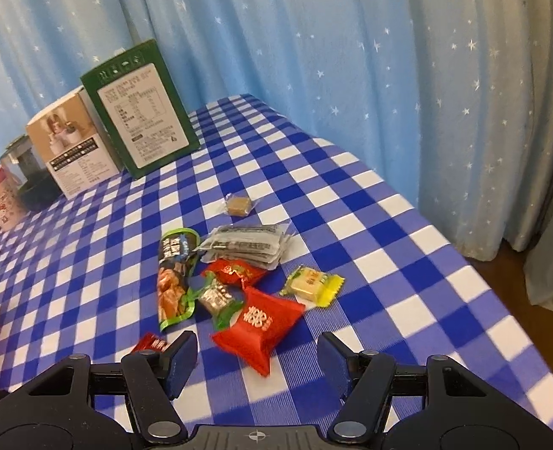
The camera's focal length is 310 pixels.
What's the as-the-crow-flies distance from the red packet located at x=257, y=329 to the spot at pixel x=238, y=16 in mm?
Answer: Approximately 740 millimetres.
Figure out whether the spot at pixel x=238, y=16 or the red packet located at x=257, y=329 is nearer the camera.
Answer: The red packet located at x=257, y=329 is closest.
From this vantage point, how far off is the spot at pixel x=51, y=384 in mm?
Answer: Approximately 62 millimetres.
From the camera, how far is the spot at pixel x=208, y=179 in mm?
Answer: 421 millimetres.
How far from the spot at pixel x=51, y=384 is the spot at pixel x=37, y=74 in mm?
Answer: Straight line: 955 millimetres.
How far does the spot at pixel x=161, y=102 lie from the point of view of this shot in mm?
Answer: Its depth is about 451 millimetres.
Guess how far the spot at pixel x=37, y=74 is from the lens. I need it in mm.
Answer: I'd estimate 628 millimetres.
